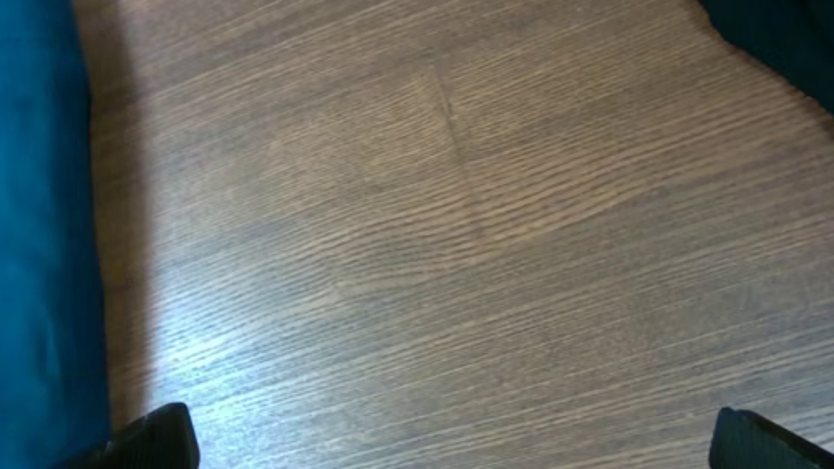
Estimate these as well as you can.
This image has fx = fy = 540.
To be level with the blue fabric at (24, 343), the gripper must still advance 5.1 inches.
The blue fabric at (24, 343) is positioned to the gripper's left.
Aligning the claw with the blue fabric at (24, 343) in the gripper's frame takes 8.0 inches to the left and 3.0 inches down.
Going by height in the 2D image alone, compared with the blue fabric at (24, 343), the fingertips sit lower.
